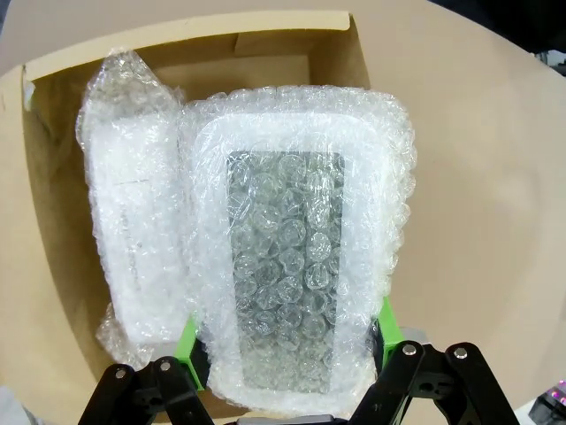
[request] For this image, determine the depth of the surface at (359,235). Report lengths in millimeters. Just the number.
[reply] 102
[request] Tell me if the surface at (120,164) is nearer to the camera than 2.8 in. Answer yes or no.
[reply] no
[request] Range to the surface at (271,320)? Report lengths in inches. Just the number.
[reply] 4.4
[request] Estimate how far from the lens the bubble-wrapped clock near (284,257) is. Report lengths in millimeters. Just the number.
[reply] 105
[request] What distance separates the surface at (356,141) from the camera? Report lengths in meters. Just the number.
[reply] 0.094
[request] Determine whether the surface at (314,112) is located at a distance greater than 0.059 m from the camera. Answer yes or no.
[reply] yes
